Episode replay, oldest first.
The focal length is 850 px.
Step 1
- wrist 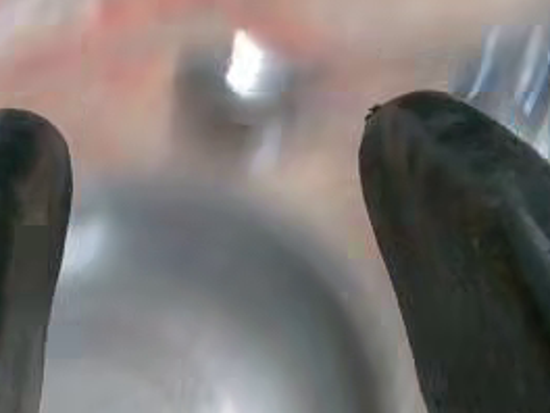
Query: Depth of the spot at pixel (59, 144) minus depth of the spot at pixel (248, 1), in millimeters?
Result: -306
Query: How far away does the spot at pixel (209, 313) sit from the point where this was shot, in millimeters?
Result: 228
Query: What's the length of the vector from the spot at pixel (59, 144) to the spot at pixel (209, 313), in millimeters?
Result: 134
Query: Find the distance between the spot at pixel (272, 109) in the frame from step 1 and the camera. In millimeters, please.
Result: 316
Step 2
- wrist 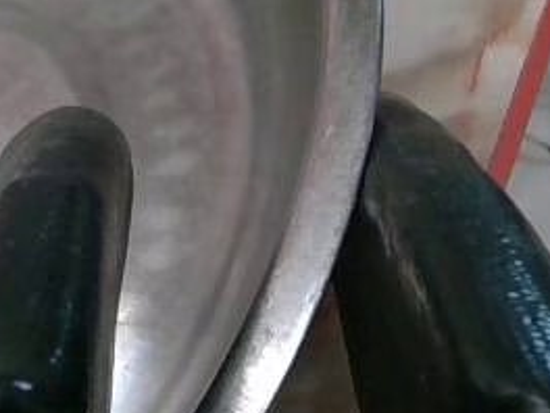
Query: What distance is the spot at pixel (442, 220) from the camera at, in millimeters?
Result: 71
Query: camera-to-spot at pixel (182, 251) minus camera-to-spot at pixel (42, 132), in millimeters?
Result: 38
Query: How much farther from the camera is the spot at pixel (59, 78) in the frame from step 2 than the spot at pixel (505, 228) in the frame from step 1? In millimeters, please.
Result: 87
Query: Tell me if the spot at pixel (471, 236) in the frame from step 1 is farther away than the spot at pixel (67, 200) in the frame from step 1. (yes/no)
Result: No
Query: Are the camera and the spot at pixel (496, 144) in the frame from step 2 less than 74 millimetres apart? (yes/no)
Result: No
